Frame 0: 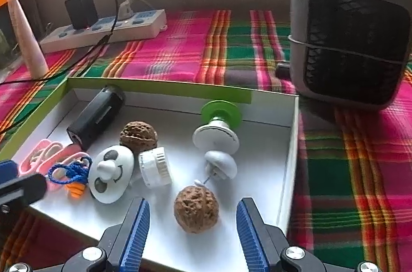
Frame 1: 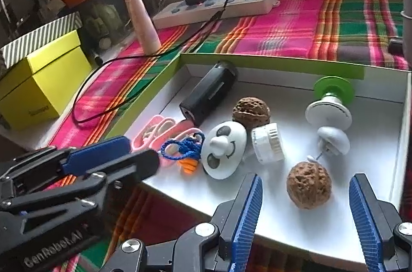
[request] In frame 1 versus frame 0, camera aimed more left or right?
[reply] left
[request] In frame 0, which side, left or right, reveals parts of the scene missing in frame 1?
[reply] right
